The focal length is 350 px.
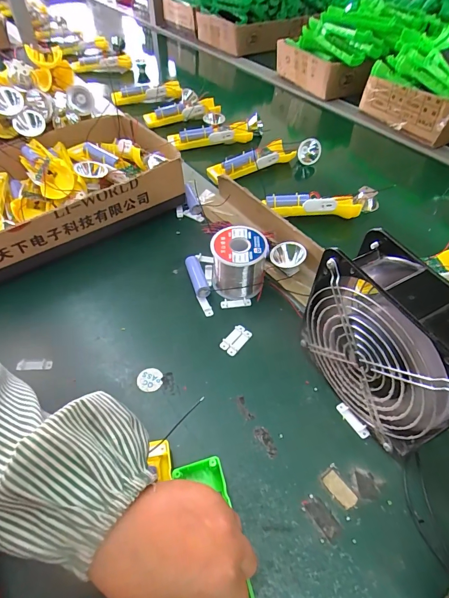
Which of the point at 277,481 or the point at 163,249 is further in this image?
the point at 163,249

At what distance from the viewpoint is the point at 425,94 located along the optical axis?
0.655 m

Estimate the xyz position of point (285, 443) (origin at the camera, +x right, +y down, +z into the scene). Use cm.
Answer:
(5.7, 13.6, 33.4)

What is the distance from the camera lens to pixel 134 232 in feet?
1.708

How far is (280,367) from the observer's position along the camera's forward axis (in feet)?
1.267

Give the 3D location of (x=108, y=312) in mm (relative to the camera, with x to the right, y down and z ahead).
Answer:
(-144, 17, 442)

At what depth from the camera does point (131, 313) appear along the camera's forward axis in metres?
0.437

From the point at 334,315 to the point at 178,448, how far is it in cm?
18.8

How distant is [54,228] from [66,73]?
33.2 centimetres

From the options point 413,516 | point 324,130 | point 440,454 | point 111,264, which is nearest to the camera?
point 413,516

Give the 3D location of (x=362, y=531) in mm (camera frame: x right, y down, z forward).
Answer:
(111, 188, 287)

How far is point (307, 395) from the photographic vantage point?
0.365m

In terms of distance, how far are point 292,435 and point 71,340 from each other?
0.267 metres

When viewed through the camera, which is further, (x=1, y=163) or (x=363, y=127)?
(x=363, y=127)

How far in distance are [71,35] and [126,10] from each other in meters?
0.327

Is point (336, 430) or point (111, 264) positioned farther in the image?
point (111, 264)

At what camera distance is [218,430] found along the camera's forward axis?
0.341 m

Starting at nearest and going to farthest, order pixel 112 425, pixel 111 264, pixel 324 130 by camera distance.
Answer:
pixel 112 425, pixel 111 264, pixel 324 130

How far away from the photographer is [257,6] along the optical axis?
954 millimetres

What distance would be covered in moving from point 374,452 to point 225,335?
187mm

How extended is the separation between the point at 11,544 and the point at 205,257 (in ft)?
1.200

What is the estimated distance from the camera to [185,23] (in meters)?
1.136

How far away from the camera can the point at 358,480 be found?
311 millimetres
